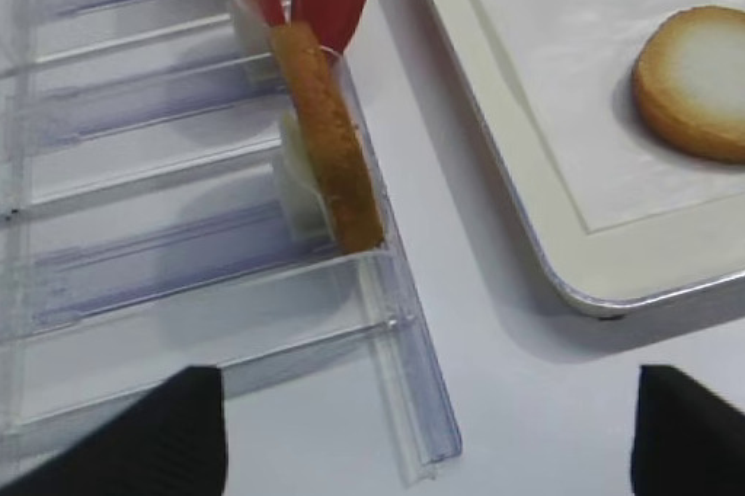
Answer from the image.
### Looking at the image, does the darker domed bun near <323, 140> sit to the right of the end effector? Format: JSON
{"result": false}

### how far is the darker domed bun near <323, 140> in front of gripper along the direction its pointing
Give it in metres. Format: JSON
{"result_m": 0.148}

